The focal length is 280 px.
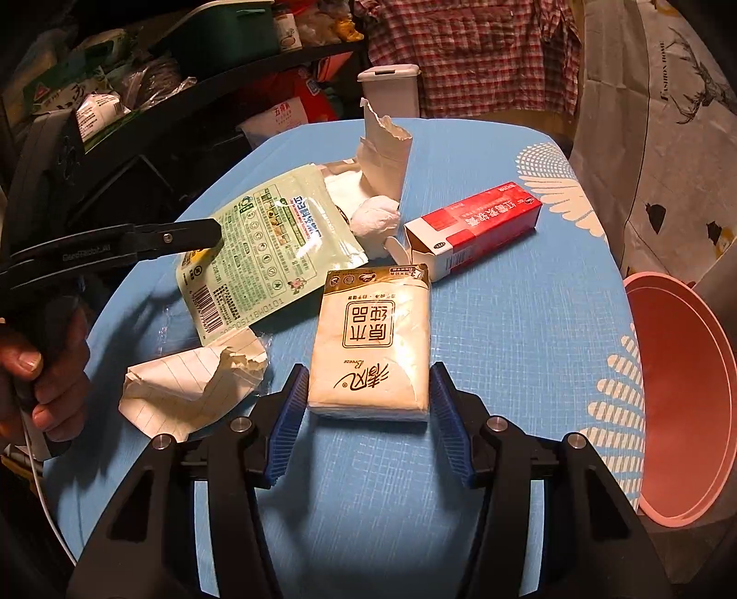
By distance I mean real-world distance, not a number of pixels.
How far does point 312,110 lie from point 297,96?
0.231 ft

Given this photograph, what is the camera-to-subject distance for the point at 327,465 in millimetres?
115

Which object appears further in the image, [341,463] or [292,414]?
[341,463]

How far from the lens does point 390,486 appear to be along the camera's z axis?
0.10 meters

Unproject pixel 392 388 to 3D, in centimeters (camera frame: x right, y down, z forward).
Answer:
(1.0, 3.4, 10.7)

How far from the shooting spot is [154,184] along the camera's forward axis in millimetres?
377

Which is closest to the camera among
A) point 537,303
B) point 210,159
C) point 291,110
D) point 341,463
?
point 341,463

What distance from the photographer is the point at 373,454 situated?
11.6 cm

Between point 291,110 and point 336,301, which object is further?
point 291,110

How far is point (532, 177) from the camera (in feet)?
0.77

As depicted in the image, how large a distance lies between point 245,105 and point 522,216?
0.65 m

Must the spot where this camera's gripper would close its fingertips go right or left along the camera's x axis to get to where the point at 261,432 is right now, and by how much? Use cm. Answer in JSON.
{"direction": "left", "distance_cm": 3.3}

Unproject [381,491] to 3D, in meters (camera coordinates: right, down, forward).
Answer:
(0.006, 0.083, 0.104)

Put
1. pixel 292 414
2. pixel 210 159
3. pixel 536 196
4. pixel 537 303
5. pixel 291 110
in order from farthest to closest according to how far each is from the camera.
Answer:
pixel 291 110
pixel 210 159
pixel 536 196
pixel 537 303
pixel 292 414

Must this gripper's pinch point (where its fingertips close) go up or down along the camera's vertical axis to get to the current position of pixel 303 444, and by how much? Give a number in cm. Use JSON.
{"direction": "down", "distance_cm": 3.2}

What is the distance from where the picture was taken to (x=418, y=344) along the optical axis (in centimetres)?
11.6

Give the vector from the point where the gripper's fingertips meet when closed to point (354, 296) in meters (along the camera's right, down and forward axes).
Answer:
(-0.007, -0.039, 0.004)

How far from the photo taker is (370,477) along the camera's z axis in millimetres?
109

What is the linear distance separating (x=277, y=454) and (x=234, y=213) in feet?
0.52

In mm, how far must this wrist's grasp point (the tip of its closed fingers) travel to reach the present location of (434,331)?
45

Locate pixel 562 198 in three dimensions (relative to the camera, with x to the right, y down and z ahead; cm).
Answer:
(18.0, -9.6, 20.5)

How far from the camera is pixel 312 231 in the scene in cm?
16.6

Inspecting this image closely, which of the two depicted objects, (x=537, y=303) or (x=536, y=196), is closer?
(x=537, y=303)

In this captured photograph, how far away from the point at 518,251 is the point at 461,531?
0.17 m

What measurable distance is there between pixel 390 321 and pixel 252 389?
0.08m

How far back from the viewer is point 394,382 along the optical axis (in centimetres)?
10.8

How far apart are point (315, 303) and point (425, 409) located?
0.320 feet
